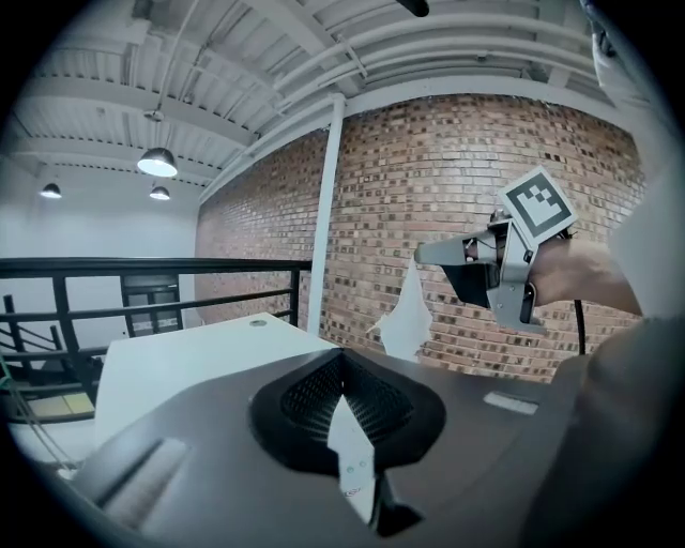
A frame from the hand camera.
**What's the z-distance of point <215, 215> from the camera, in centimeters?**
301.7 centimeters

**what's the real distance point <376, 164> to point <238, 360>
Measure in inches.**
53.4 inches

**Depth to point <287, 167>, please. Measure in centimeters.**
161.6 centimeters

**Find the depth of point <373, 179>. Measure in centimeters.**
108.3 centimeters

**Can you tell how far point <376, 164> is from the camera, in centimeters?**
106.4 centimeters

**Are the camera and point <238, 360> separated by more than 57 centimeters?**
no

